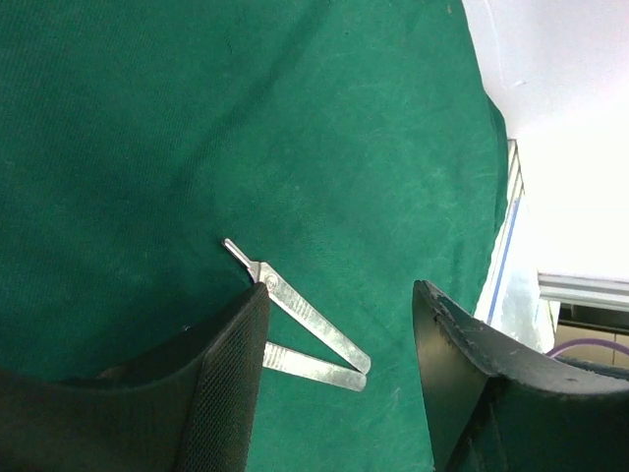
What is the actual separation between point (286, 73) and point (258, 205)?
0.051 m

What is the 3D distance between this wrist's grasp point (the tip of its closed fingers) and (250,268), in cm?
3.3

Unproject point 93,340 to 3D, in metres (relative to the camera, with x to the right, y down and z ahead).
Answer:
(-0.055, 0.026, 0.110)

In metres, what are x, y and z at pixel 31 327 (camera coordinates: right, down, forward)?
(-0.063, 0.021, 0.099)

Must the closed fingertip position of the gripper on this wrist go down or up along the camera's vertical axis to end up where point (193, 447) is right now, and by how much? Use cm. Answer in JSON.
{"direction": "down", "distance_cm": 1.7}

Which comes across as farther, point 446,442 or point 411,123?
point 411,123

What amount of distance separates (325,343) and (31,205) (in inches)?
5.07

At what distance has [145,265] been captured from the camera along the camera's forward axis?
12.0 centimetres

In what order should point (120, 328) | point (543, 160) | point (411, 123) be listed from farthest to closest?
point (543, 160)
point (411, 123)
point (120, 328)

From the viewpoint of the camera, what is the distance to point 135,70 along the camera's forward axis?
0.113m

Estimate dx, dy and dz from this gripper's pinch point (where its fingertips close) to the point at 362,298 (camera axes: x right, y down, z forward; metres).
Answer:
(0.015, 0.012, 0.065)

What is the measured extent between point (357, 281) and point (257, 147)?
3.54 inches

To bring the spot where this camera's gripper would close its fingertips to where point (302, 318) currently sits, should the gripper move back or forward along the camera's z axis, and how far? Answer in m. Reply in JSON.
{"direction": "forward", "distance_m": 0.028}

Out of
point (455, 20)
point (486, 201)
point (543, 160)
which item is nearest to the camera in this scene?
point (455, 20)

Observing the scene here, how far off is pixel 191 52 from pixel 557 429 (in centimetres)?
12.7

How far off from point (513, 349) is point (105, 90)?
11.2cm

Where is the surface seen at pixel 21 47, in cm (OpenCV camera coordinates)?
(-6.2, -4.0, 9.3)

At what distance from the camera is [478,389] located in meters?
0.077

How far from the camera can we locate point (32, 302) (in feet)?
0.322

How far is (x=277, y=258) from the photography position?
162 millimetres

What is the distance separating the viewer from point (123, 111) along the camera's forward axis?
0.366ft

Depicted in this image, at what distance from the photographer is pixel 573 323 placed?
11.795 feet

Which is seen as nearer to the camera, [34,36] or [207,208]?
[34,36]

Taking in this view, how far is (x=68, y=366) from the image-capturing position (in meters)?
0.105

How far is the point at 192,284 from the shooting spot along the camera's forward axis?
132mm

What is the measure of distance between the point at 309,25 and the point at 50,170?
0.112 m

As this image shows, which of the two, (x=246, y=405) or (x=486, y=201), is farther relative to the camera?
(x=486, y=201)
